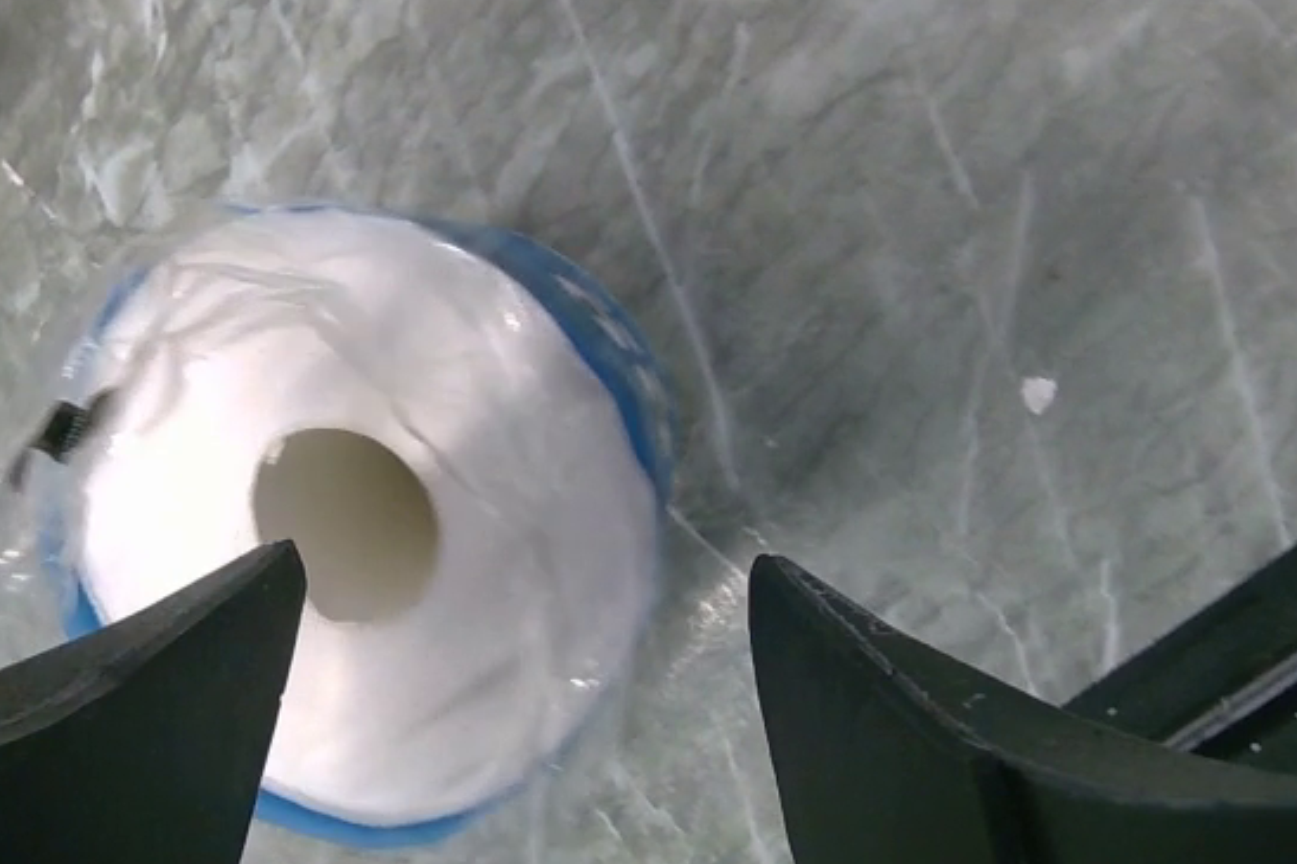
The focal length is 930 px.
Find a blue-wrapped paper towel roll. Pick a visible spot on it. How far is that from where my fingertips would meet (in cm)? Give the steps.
Where the fingertips would meet: pixel (520, 570), depth ≈ 14.9 cm
Blue-wrapped paper towel roll: pixel (375, 512), depth ≈ 16.3 cm
Forward = object depth - fingertip depth = 16.3 - 14.9 = 1.4 cm
Right of the fingertips ≈ -2.6 cm
Down from the fingertips ≈ -0.9 cm
Straight-line distance = sqrt(forward^2 + right^2 + down^2) = sqrt(1.4^2 + (-2.6)^2 + (-0.9)^2) = 3.1 cm
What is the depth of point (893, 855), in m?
0.086
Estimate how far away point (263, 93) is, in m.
0.254
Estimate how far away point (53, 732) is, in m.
0.078
